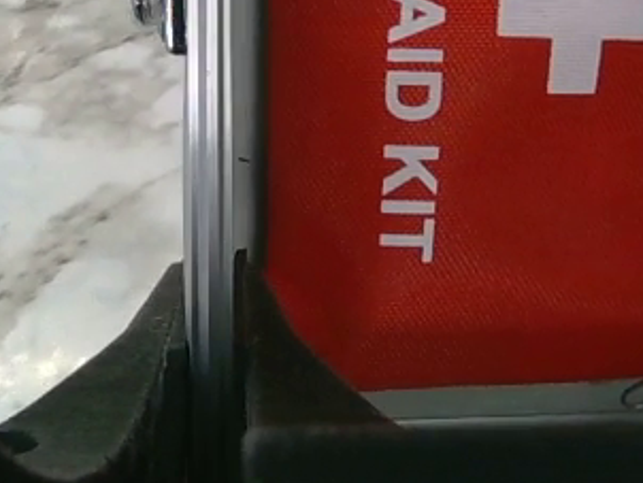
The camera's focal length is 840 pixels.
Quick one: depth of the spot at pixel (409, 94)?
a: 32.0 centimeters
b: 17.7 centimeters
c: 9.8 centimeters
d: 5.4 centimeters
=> b
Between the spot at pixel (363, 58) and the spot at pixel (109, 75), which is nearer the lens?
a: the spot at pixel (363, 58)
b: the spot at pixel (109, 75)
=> a
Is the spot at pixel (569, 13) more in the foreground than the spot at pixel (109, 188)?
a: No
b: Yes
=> b
